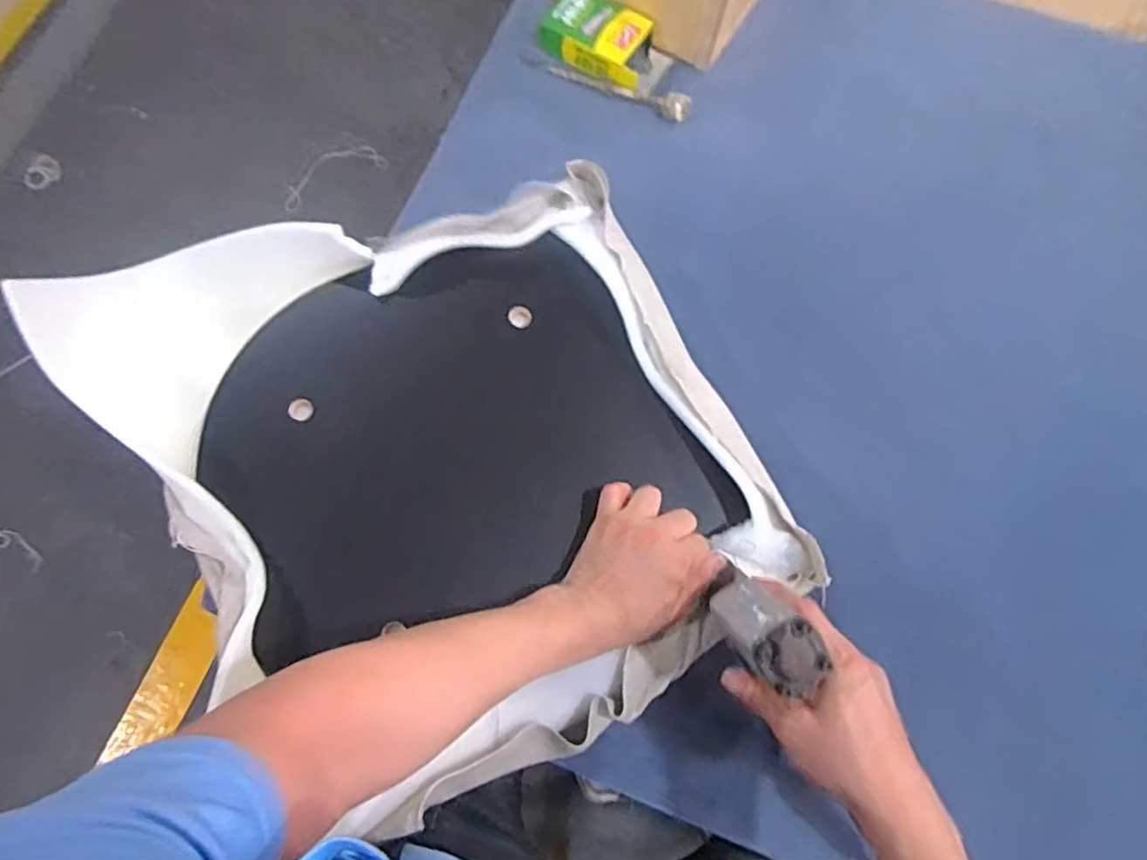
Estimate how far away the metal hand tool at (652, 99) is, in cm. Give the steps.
Opposite edges: (529, 53), (689, 114)
Actual span across the line of sight ~ 19.4 cm
Apparent span = sqrt((689 - 529)**2 + (114 - 53)**2) = 171 px
Focal length ~ 670 px
Distance from the camera = focal length * actual span / apparent span = 670 * 19.4 / 171 = 76.0 cm
